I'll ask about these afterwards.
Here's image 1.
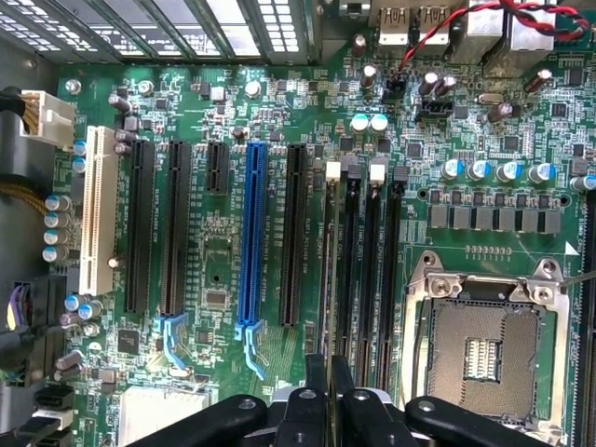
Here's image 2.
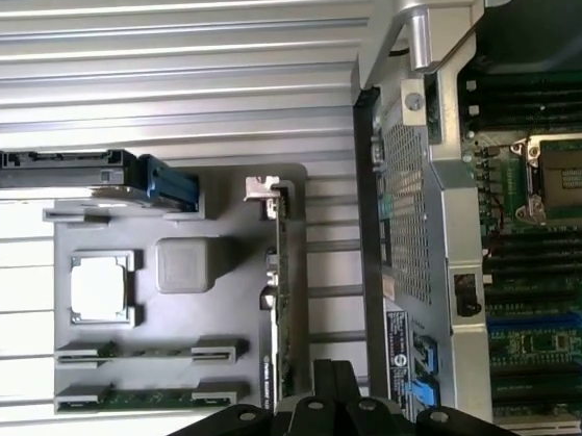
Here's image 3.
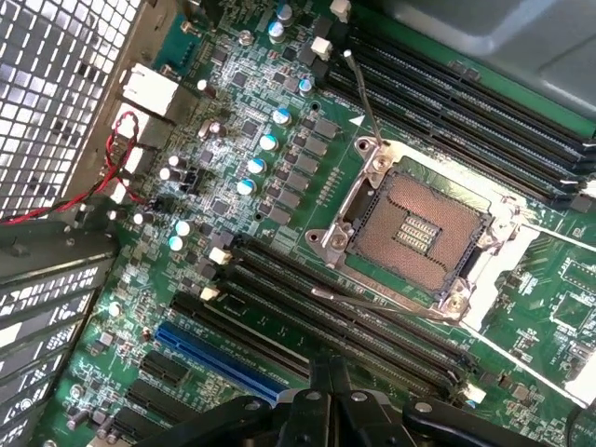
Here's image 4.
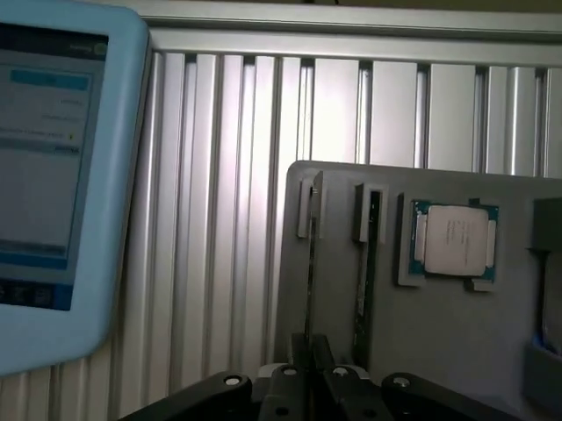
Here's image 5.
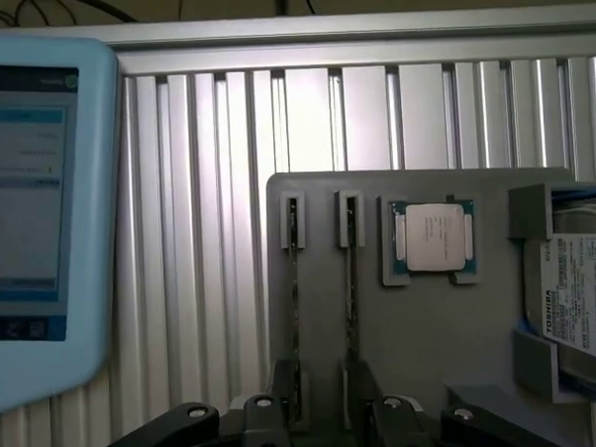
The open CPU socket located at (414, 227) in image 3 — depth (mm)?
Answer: 197 millimetres
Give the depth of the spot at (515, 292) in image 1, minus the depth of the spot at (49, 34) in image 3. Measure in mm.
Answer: 48 millimetres
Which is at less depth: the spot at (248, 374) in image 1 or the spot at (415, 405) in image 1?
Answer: the spot at (415, 405) in image 1
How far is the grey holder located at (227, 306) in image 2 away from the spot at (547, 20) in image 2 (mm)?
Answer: 309 millimetres
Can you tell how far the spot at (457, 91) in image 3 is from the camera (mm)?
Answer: 189 millimetres
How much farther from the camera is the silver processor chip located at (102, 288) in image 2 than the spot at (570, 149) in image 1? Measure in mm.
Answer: 165 millimetres
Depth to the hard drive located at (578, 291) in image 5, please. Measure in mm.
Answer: 209 millimetres
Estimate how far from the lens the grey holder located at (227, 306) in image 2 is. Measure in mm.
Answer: 351 millimetres
